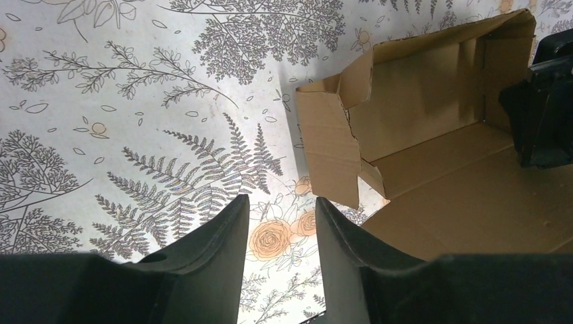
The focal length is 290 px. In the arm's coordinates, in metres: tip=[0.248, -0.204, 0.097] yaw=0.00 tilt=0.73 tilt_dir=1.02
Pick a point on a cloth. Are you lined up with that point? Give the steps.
Cloth: pixel (280, 223)
Spot straight below the gripper: (235, 160)
Offset right in the image: about 0.039 m
Offset up in the image: about -0.063 m
Image right, in the arm's axes = (cos(yaw), sin(yaw)) = (cos(0.00), sin(0.00)) = (1.000, 0.000)
Image up, in the arm's axes = (-sin(yaw), cos(yaw)) = (0.000, 1.000)
Move = offset right * image right + offset up * image up = 0.039 * (1.000, 0.000) + (-0.063) * (0.000, 1.000) = (0.039, -0.063) m
Target = tip + move = (0.248, -0.204) + (0.039, -0.063) = (0.287, -0.267) m
Distance to move = sqrt(0.039^2 + (-0.063)^2) = 0.074 m
Lined up (within 0.02 m)? 0.074 >= 0.02, so no
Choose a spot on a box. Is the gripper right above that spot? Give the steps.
Box: pixel (432, 128)
Spot straight below the gripper: (235, 160)
Offset right in the image: about 0.207 m
Offset up in the image: about 0.015 m
Image right, in the arm's axes = (cos(yaw), sin(yaw)) = (cos(0.00), sin(0.00)) = (1.000, 0.000)
Image up, in the arm's axes = (-sin(yaw), cos(yaw)) = (0.000, 1.000)
Move = offset right * image right + offset up * image up = 0.207 * (1.000, 0.000) + 0.015 * (0.000, 1.000) = (0.207, 0.015) m
Target = tip + move = (0.248, -0.204) + (0.207, 0.015) = (0.455, -0.189) m
Distance to move = sqrt(0.207^2 + 0.015^2) = 0.208 m
Lined up (within 0.02 m)? 0.208 >= 0.02, so no
